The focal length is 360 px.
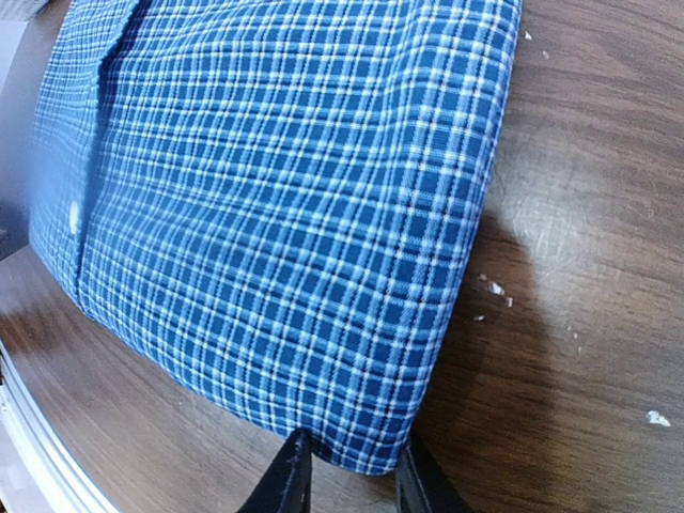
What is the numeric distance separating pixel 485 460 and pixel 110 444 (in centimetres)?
19.4

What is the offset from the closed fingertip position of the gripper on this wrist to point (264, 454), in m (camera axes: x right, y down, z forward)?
(-0.031, 0.016, 0.020)

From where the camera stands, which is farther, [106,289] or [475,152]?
[106,289]

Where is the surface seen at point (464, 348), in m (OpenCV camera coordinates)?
(0.030, 0.024, 0.088)

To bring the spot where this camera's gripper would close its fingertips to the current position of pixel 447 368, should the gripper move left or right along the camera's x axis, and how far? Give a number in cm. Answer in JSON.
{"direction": "right", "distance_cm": 2.4}

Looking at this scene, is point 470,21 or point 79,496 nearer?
point 470,21

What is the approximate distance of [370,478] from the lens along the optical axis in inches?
3.80

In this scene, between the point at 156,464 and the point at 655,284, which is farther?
the point at 156,464

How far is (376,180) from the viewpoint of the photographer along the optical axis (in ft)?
0.288

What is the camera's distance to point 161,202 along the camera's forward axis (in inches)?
4.77

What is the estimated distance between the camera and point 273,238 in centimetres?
10.1

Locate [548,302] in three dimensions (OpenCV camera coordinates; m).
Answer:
(0.050, 0.012, 0.080)

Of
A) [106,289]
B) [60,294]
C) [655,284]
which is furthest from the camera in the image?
[60,294]

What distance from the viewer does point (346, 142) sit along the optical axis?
0.097 meters

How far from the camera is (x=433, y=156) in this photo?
0.250 feet

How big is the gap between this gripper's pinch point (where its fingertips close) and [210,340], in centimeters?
5.2

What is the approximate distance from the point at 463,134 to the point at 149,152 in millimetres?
119

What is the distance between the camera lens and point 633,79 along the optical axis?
0.228ft

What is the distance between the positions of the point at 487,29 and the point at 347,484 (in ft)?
0.443

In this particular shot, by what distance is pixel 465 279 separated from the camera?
8.9 centimetres

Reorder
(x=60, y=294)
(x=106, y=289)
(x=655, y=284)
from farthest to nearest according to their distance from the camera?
(x=60, y=294), (x=106, y=289), (x=655, y=284)

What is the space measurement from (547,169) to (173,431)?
0.548ft

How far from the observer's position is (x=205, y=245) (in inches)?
4.27

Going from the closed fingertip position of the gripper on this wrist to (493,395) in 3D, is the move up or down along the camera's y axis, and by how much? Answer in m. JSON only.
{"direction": "up", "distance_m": 0.018}

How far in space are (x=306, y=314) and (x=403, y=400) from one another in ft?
0.107

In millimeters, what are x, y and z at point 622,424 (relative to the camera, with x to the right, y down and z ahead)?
(72, 45, 69)

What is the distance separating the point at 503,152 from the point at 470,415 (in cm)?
6.9
